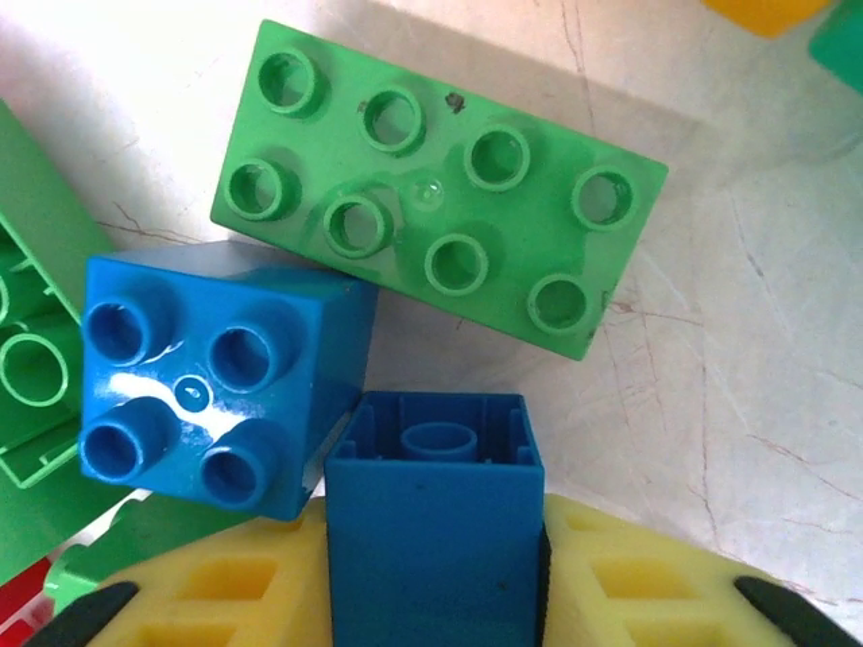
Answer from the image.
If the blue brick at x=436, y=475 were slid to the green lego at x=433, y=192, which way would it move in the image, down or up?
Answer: up
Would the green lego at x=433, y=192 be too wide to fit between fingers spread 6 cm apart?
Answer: no
